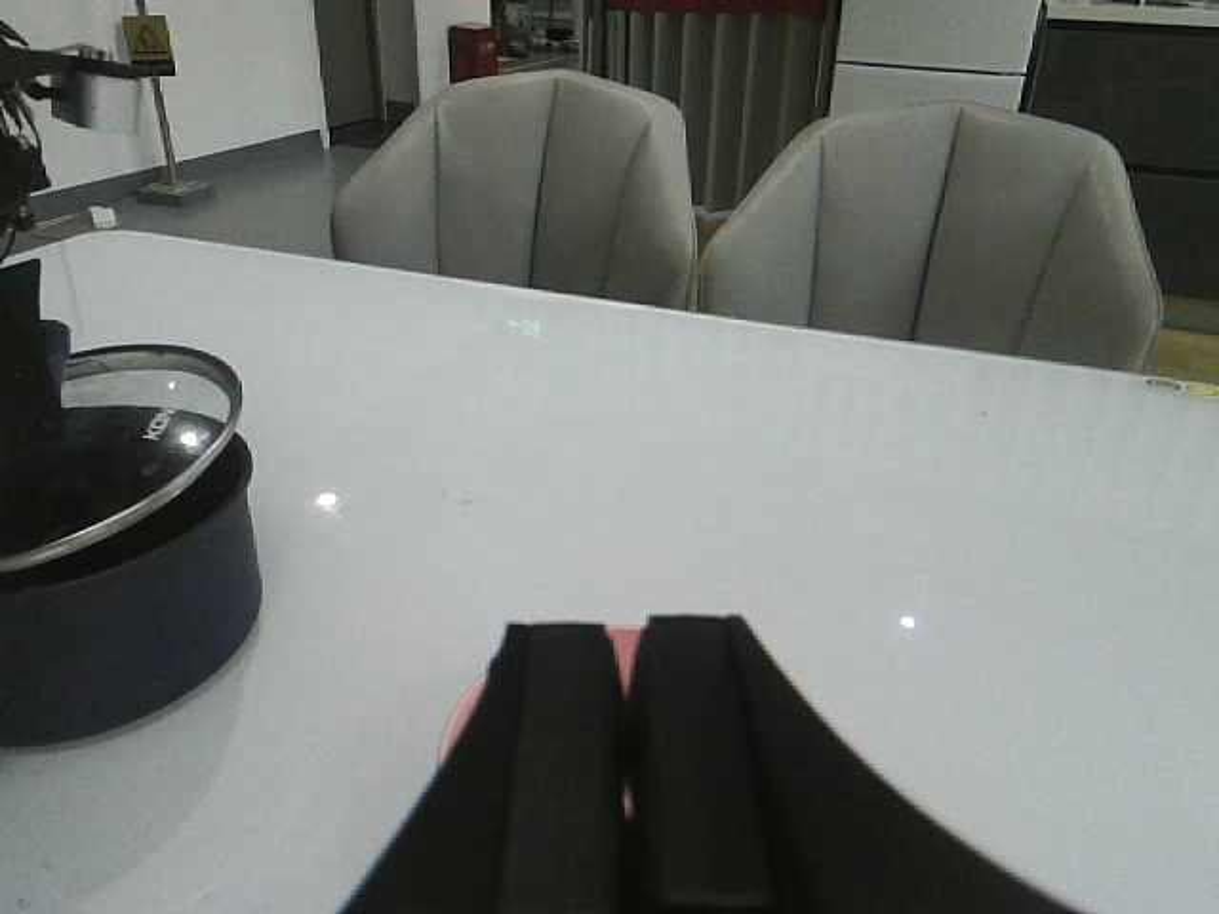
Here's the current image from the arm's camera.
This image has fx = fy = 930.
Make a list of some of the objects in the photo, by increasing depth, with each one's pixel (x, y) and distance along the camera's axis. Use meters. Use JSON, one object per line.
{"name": "black cooking pot", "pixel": [130, 576], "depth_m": 0.373}
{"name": "grey chair", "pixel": [968, 225], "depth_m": 1.064}
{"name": "grey chair", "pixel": [568, 181], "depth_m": 1.209}

